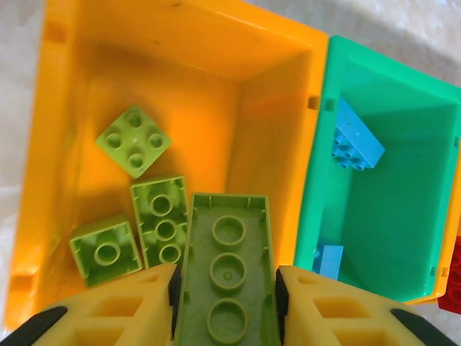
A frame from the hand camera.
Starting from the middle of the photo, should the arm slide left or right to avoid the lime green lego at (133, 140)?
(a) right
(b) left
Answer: (a)
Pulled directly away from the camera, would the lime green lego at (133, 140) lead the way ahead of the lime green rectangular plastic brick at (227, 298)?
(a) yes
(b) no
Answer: (a)
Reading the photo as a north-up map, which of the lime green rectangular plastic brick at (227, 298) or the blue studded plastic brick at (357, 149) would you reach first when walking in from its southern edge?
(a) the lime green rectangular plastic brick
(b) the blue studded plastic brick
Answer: (a)
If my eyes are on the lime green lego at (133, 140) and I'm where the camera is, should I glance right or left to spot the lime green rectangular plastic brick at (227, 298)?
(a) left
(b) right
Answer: (b)
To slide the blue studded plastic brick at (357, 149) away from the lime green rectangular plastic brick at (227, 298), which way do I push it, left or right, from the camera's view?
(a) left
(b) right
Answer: (b)
